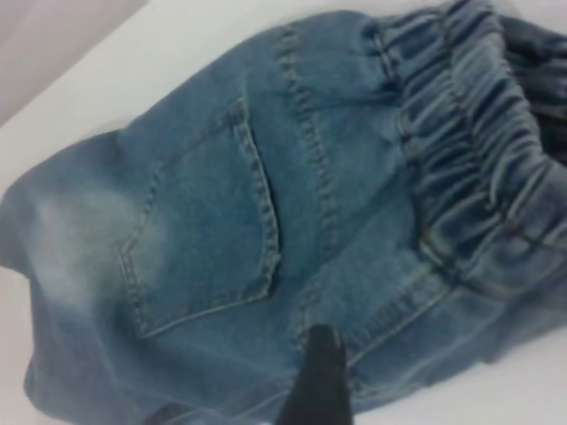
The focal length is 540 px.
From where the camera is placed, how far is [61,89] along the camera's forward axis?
56.1 centimetres

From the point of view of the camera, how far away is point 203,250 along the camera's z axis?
13.21 inches

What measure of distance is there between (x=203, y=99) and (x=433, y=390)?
8.53 inches

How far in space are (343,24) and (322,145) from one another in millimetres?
58

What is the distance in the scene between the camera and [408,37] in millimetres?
228

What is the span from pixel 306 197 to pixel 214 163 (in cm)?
8.4

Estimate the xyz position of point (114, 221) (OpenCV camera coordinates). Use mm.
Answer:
(-122, 3, 402)

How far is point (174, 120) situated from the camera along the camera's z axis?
1.206 ft

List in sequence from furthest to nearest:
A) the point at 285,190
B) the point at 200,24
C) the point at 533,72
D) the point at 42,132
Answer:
the point at 42,132
the point at 200,24
the point at 285,190
the point at 533,72

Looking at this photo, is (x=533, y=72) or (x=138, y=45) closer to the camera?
(x=533, y=72)

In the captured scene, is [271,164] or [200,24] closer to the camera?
[271,164]

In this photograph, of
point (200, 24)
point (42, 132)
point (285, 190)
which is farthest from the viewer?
point (42, 132)

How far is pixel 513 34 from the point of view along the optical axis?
211 millimetres

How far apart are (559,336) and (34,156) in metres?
0.565

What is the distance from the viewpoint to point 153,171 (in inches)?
15.17

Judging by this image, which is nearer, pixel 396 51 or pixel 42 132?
pixel 396 51

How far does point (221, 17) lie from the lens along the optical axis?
37.2 centimetres

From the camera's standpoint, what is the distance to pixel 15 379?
59.8 cm

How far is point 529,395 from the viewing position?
210 millimetres

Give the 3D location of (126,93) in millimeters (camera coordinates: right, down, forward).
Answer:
(-131, -106, 464)

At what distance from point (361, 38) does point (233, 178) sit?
0.372 ft

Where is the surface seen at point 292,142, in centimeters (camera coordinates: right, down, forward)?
(0.7, -3.9, 28.3)
